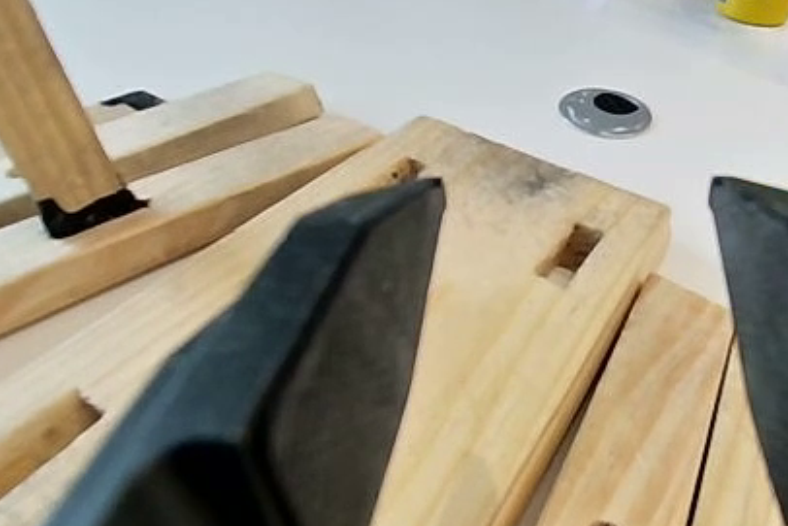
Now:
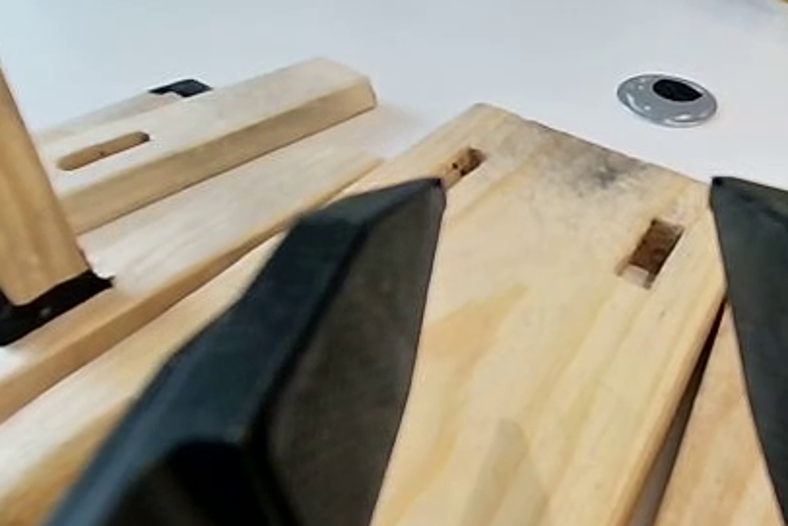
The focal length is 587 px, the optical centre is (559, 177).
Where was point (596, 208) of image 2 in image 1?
[523, 214]
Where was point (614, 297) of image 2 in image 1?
[531, 295]
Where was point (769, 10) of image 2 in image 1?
[713, 27]
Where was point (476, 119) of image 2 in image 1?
[417, 131]
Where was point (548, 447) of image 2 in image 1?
[459, 427]
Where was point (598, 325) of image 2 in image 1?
[516, 320]
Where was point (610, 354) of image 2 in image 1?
[523, 345]
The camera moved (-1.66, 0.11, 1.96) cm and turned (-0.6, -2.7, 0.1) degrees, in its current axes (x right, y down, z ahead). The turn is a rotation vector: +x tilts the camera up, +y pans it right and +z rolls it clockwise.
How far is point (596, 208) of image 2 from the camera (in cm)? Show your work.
Same point in image 1: (523, 214)
Lens distortion: small
With the camera's turn undone = (523, 214) rotated by (0.6, 2.7, -0.1) degrees = (551, 208)
Parallax in x = 551 - 596 = -45 px
Pixels from centre = 551 - 559 = -8 px
Depth = (focal length * move right - pixels from centre * move ahead) / parallax = (587 * (-1.66) - (-8) * 1.96) / (-45) = (-974.42 - (-15.68)) / (-45) = -958.74 / (-45) = 21.3 cm
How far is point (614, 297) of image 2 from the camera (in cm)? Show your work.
Same point in image 1: (531, 295)
Lens distortion: small
With the camera's turn undone = (531, 295) rotated by (0.6, 2.7, -0.1) degrees = (559, 289)
Parallax in x = 559 - 614 = -55 px
Pixels from centre = 559 - 559 = 0 px
Depth = (focal length * move right - pixels from centre * move ahead) / parallax = (587 * (-1.66) - 0 * 1.96) / (-55) = (-974.42 - 0) / (-55) = -974.42 / (-55) = 17.7 cm
